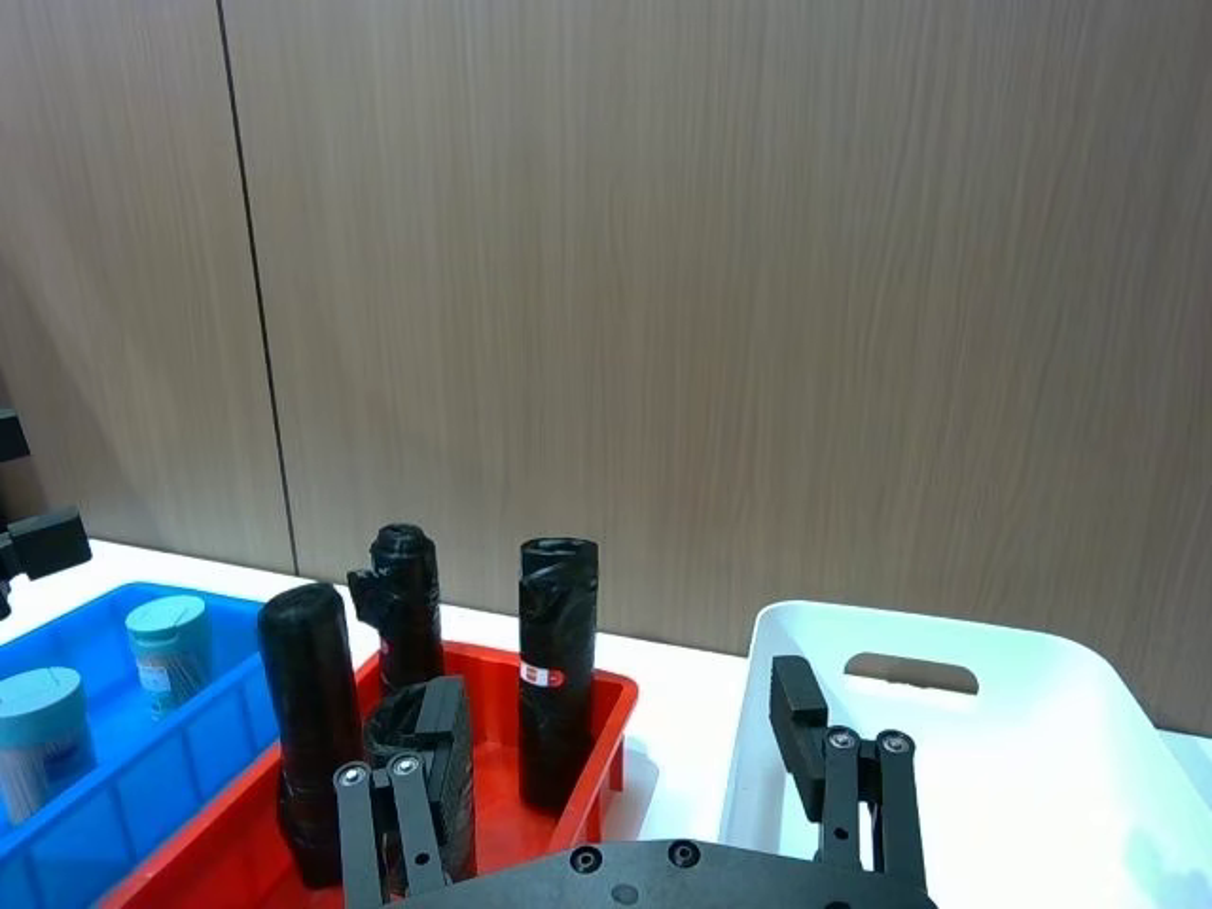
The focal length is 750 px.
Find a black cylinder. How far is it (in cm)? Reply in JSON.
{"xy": [557, 586], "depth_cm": 41.4}
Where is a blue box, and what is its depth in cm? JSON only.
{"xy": [161, 767], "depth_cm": 41.7}
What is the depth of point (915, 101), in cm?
45.9
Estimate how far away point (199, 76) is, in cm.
60.9
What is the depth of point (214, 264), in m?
0.661
